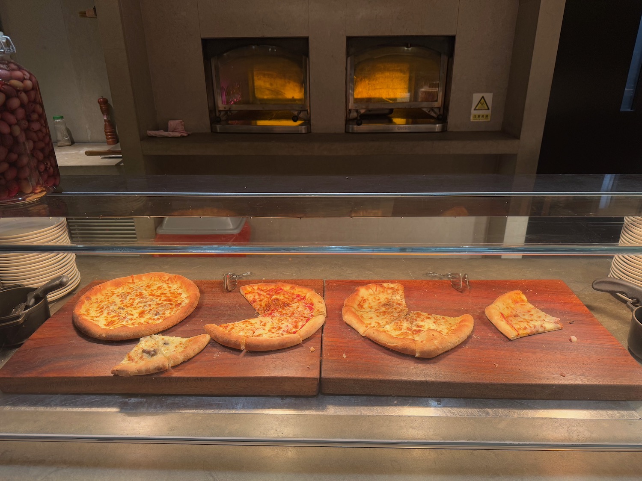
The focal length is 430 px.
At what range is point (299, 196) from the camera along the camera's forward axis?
1.40 meters

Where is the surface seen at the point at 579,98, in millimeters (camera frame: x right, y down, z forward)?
(2385, -1306, 3996)

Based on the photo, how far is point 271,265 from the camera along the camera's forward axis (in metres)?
1.62

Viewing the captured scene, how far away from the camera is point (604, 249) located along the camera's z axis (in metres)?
1.06

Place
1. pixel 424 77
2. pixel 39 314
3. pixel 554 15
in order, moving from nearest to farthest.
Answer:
1. pixel 39 314
2. pixel 554 15
3. pixel 424 77

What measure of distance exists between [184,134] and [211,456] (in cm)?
361

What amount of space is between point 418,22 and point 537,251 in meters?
3.57

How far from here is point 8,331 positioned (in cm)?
134

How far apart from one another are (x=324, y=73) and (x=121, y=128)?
193cm

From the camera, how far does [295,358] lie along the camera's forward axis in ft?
4.07

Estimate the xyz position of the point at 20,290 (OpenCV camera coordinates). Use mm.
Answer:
(-994, 164, 1433)

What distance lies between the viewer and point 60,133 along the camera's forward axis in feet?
15.0

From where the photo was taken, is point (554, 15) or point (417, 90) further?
point (417, 90)

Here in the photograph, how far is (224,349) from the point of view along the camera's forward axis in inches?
50.4

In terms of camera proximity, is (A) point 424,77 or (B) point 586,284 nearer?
(B) point 586,284

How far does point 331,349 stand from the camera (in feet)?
4.18

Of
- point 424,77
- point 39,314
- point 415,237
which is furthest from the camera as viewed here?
point 424,77

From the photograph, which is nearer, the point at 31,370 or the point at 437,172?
the point at 31,370

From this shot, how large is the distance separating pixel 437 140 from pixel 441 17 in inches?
44.9

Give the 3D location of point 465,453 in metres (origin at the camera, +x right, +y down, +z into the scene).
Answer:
(0.38, 0.56, 1.14)

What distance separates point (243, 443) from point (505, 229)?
0.89 m

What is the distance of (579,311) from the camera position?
4.63 ft

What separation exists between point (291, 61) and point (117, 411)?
376cm
